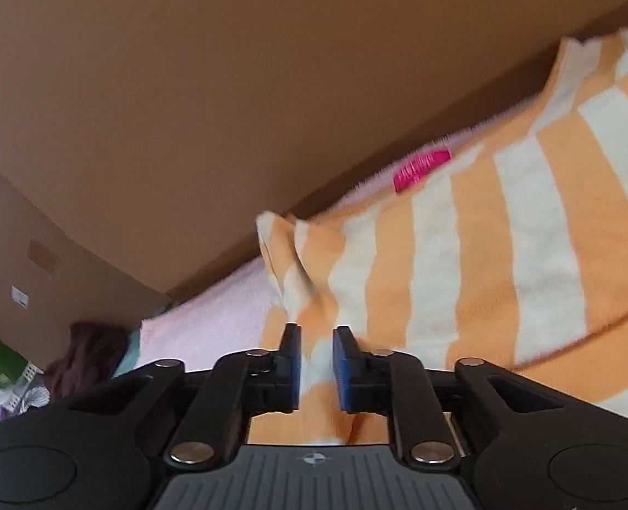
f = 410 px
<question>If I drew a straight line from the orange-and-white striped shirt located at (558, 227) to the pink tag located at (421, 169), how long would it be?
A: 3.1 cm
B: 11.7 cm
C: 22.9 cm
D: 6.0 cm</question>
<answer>B</answer>
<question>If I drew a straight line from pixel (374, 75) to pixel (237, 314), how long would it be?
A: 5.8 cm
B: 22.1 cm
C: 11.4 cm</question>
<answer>B</answer>
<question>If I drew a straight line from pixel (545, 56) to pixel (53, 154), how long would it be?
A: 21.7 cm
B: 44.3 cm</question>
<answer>B</answer>
